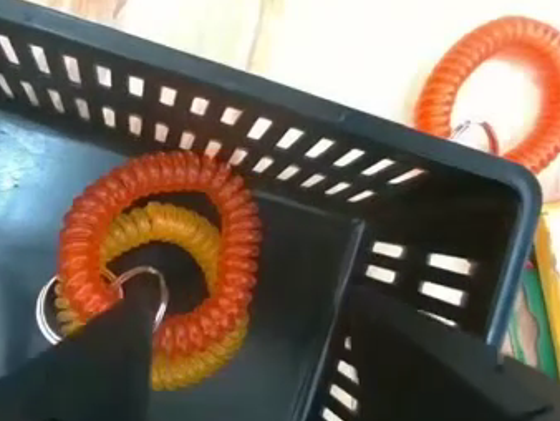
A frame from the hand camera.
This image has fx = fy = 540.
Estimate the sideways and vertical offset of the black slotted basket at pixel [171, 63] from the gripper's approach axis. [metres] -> It's 0.017 metres left and 0.048 metres up in the gripper's frame.
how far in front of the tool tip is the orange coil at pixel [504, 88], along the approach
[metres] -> Around 0.071 metres forward.
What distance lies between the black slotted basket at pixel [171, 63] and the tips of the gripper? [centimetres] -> Looks like 5.2 centimetres.
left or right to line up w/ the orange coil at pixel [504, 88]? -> Pretty sure it's right.
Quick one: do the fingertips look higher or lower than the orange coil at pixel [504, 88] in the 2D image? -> In the 2D image, the fingertips appear lower than the orange coil at pixel [504, 88].
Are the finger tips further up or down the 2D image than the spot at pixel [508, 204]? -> In the 2D image, the finger tips appear further down.
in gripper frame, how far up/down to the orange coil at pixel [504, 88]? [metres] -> The up/down offset of the orange coil at pixel [504, 88] from the tool axis, in the gripper frame, is 0.037 metres up.
